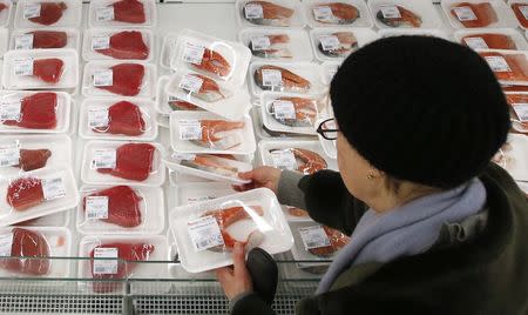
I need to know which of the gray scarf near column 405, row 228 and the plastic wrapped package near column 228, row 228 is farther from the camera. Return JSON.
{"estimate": "plastic wrapped package"}
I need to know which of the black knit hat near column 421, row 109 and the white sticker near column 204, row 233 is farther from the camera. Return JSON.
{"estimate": "white sticker"}
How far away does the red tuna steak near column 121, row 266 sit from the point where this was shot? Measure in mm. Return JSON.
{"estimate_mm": 1664}
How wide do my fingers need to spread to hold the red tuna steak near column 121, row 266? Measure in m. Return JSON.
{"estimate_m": 0.073}
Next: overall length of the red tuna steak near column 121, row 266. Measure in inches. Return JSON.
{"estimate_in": 5.1}
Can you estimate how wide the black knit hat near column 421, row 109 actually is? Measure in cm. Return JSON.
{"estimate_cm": 24.0}
